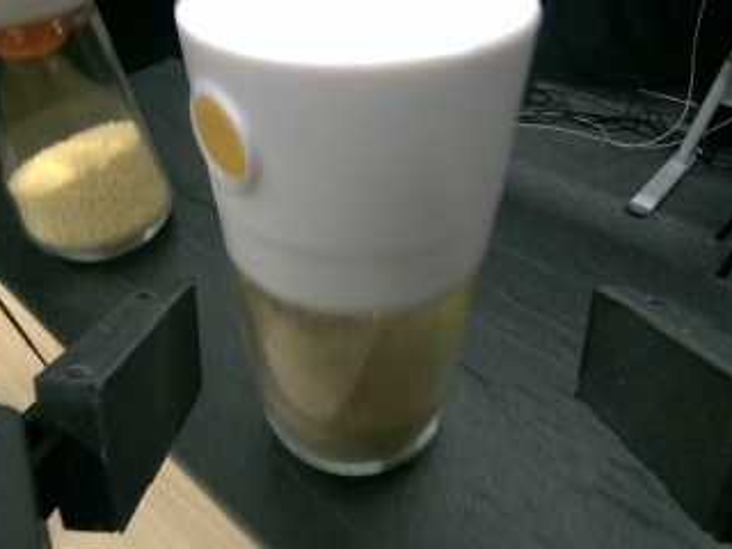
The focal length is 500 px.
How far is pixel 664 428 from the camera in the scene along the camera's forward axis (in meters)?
0.079

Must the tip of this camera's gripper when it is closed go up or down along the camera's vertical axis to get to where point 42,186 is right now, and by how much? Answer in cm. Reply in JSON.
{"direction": "up", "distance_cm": 4.1}

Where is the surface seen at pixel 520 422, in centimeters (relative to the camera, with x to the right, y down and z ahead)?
(5.4, 5.2, 17.6)

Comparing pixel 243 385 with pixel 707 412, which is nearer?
pixel 707 412

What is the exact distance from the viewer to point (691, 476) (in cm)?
7.4

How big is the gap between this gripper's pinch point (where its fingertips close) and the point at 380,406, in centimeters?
2.8

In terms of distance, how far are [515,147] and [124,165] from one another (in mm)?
2288

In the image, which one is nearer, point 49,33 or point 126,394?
point 126,394

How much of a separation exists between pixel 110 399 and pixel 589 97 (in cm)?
281.7

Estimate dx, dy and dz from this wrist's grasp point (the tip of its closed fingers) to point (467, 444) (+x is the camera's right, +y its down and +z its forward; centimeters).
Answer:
(3.0, 5.1, 5.7)

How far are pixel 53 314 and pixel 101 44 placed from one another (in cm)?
10.7

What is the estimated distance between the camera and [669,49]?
2.220 meters

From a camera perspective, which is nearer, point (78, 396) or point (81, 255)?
point (78, 396)

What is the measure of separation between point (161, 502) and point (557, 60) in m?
2.738

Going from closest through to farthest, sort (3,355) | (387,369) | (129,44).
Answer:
(387,369) → (3,355) → (129,44)

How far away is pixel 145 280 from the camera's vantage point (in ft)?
0.695

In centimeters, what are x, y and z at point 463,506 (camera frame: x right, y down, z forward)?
(3.0, 7.2, 15.4)

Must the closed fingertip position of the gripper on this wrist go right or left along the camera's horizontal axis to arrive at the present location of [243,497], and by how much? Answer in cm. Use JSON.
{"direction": "left", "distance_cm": 4.2}

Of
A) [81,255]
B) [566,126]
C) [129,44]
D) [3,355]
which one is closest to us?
[81,255]

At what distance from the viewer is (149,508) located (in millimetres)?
345

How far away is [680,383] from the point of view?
0.248ft

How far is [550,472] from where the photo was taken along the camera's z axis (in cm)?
16.4

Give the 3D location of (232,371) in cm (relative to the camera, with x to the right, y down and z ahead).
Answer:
(-5.0, 3.6, 18.4)

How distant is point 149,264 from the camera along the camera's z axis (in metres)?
0.219

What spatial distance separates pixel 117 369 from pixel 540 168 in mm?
2302

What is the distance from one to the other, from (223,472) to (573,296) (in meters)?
0.161

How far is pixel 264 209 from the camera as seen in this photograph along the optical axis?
0.277ft
